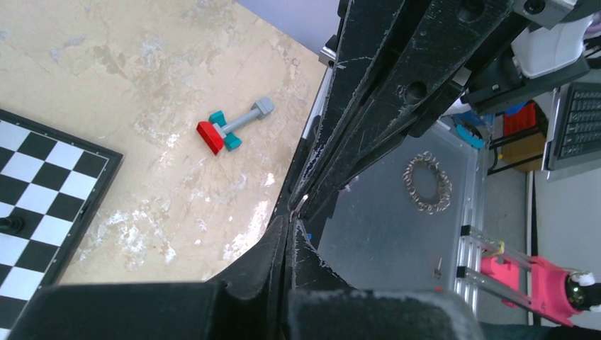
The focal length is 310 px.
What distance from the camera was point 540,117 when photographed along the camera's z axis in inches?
61.59

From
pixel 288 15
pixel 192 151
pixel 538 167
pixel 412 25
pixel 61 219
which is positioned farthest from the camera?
pixel 538 167

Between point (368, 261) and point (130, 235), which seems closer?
point (130, 235)

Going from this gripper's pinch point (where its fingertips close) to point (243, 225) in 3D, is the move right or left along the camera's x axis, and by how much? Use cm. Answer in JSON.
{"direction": "left", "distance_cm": 10.8}

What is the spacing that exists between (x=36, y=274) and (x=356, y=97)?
1.663ft

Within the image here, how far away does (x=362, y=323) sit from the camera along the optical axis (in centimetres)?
3.2

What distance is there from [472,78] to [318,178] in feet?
0.288

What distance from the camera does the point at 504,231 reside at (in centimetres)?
225.5

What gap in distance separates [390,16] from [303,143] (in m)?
0.569

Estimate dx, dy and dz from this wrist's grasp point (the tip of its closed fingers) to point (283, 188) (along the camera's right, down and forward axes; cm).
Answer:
(-3.6, 0.7, 48.1)

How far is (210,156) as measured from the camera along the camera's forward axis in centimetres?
57.8

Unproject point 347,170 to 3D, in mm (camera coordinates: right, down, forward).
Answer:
(19, -1, 138)

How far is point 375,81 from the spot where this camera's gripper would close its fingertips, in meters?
0.076

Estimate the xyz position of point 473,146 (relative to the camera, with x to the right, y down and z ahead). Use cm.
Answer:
(52.4, -8.3, 94.5)

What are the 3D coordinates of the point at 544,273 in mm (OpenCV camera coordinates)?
(674, 285, 847)

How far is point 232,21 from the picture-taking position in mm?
679

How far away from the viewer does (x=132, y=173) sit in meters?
0.510

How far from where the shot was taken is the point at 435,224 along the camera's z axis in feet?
2.567

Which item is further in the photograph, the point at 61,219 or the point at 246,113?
the point at 246,113

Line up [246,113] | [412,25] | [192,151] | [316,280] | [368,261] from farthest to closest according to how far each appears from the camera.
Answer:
[368,261]
[246,113]
[192,151]
[412,25]
[316,280]

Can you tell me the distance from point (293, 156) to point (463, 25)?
564 mm

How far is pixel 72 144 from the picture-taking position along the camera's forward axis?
1.526ft

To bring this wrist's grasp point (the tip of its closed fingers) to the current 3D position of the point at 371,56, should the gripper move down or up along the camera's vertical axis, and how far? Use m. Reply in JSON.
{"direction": "up", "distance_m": 0.070}

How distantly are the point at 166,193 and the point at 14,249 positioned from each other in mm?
204

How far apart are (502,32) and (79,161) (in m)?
0.548

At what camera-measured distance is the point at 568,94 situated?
490 millimetres

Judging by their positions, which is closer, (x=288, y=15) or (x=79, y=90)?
(x=79, y=90)
